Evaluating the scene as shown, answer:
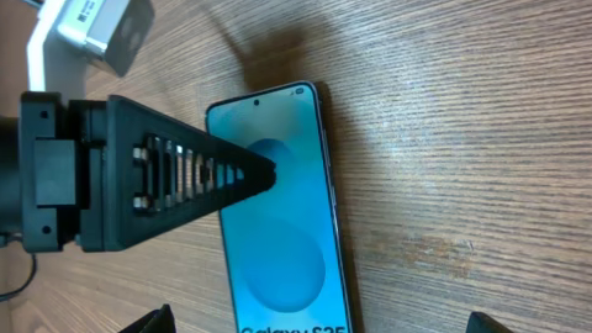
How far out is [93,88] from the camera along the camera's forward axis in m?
0.415

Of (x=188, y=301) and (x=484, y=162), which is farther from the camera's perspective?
(x=188, y=301)

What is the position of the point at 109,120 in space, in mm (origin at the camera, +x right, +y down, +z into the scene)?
(-75, -19, 167)

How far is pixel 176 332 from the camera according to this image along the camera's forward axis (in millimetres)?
331

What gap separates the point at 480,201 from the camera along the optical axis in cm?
16.0

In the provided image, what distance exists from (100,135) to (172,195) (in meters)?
0.039

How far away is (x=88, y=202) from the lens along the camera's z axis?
0.169 metres

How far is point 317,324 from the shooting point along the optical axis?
0.207 metres

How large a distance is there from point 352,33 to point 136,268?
0.295 meters

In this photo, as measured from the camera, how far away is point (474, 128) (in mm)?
160

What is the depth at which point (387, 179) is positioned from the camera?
0.189m

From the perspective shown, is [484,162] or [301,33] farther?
[301,33]

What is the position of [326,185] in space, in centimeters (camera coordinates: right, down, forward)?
(1.6, 1.0, 20.5)

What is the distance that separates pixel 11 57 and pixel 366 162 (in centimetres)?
61.5

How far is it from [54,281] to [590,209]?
0.602 meters

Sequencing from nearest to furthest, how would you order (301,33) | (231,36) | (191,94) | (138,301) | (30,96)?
(30,96)
(301,33)
(231,36)
(191,94)
(138,301)

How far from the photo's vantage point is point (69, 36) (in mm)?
185

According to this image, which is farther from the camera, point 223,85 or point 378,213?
point 223,85

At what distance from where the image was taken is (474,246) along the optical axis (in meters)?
0.162

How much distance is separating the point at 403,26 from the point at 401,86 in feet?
0.088

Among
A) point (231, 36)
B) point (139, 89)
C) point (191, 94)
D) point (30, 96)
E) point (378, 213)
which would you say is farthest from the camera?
point (139, 89)

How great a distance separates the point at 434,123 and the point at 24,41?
58.6 centimetres

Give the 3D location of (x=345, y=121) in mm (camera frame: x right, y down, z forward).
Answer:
(26, -23, 204)
